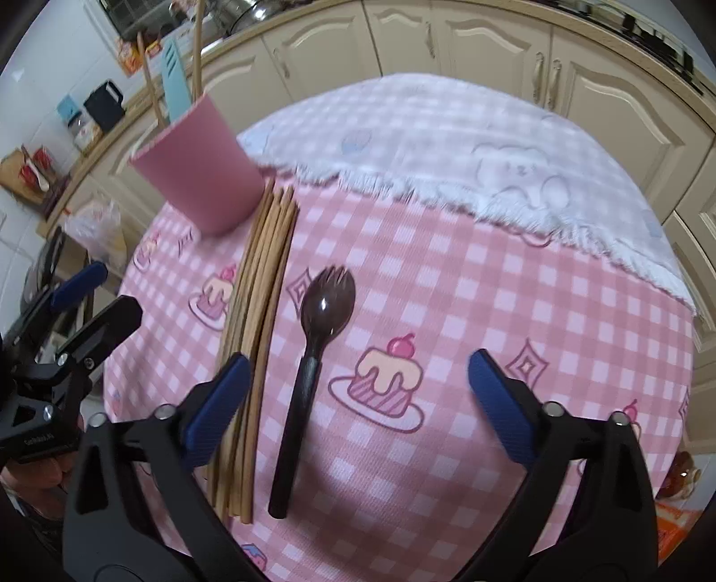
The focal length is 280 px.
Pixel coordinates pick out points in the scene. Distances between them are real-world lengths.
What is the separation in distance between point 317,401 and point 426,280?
0.307ft

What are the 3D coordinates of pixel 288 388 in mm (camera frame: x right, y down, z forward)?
(-42, 67, 150)

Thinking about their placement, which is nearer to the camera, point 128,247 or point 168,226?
point 168,226

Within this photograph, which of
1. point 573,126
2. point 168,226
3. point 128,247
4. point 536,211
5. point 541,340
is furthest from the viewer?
point 128,247

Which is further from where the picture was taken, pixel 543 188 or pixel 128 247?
pixel 128 247

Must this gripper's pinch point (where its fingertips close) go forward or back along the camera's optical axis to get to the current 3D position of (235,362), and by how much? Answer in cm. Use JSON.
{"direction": "back", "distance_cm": 3.2}

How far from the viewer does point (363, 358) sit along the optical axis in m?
0.148

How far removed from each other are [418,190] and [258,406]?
17.7cm

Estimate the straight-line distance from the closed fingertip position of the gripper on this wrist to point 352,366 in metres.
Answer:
0.024

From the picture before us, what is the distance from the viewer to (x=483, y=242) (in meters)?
0.160

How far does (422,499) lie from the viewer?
10.4 cm

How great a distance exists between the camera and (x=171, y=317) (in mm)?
198

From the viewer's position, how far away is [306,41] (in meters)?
0.763

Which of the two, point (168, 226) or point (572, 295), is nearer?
point (572, 295)

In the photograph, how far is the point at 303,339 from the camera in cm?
16.2

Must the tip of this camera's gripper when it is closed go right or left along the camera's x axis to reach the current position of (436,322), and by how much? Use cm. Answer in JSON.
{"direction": "right", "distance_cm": 4.0}

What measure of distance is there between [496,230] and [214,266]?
21.7 centimetres

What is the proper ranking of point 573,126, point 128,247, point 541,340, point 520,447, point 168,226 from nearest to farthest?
point 520,447
point 541,340
point 573,126
point 168,226
point 128,247

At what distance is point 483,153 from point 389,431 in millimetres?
206

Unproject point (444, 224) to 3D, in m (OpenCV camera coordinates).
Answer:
(0.054, -0.034, 0.173)

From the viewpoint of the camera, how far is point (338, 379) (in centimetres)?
14.5

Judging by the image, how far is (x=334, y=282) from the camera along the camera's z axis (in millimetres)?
173

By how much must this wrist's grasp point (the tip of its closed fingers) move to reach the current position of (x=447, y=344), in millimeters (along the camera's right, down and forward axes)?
(45, 1, 11)

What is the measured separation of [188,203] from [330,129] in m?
0.156

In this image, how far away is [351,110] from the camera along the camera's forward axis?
10.32 inches

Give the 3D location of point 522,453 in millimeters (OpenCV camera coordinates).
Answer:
(49, 54, 60)

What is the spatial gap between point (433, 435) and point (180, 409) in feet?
0.376
